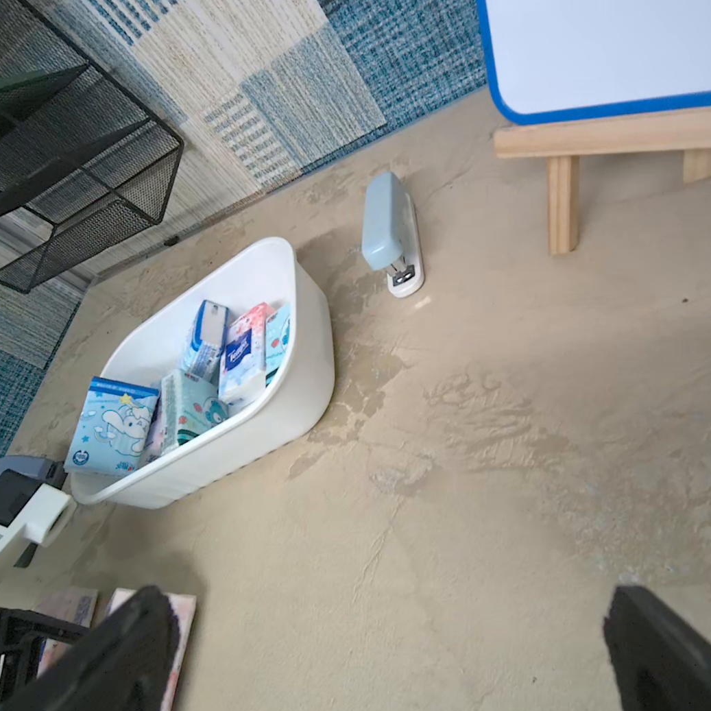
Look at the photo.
[INFO] the white storage box at 310,371 depth from viewpoint: 33.2 cm
[INFO] length of the light blue stapler at 392,238: 10.0 cm
[INFO] direct distance the white storage box at 310,371–the light blue stapler at 392,238: 10.7 cm
